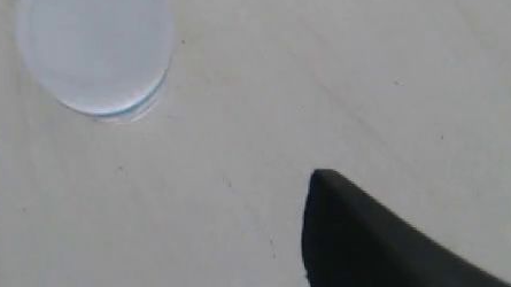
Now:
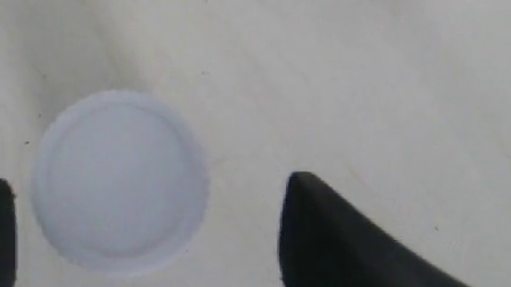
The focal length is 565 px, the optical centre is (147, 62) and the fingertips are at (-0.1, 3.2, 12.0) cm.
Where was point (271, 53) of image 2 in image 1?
out of view
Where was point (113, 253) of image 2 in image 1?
[93, 84]
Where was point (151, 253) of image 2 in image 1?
[126, 83]
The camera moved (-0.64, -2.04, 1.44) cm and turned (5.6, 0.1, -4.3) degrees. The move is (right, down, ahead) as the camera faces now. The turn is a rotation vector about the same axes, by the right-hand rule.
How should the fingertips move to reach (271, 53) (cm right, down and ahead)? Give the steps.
In image 1: out of view, so can't triangulate
Depth by eye ≈ 19.6 cm
Right of the camera = (x - centre x) * depth / focal length = (271 - 147) * 19.6 / 565 = 4.3 cm
Down from the camera = (y - centre y) * depth / focal length = (53 - 62) * 19.6 / 565 = -0.3 cm
From the fingertips = (right, down, depth) - fingertips = (4.3, -0.3, 19.6) - (-0.1, 3.2, 12.0) = (4.4, -3.5, 7.6) cm
Between the fingers? no
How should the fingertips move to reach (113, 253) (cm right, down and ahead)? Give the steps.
In image 1: (93, 84)
Lens distortion: small
Without the rotation = (93, 84) rotated by (-5.6, -0.1, 4.3) degrees = (88, 135)
Shift in y = 135 - 253 = -118 px
Pixels from centre = 135 - 62 = 73 px
Depth = (focal length * move down - pixels from centre * move ahead) / shift = (565 * (-2.04) - 73 * 1.44) / (-118) = (-1152.6 - 105.12) / (-118) = -1257.72 / (-118) = 10.7 cm
Right of the camera = (x - centre x) * depth / focal length = (113 - 147) * 10.7 / 565 = -0.6 cm
Down from the camera = (y - centre y) * depth / focal length = (253 - 62) * 10.7 / 565 = 3.6 cm
From the fingertips = (right, down, depth) - fingertips = (-0.6, 3.6, 10.7) - (-0.1, 3.2, 12.0) = (-0.5, 0.4, -1.3) cm
Between the fingers? yes
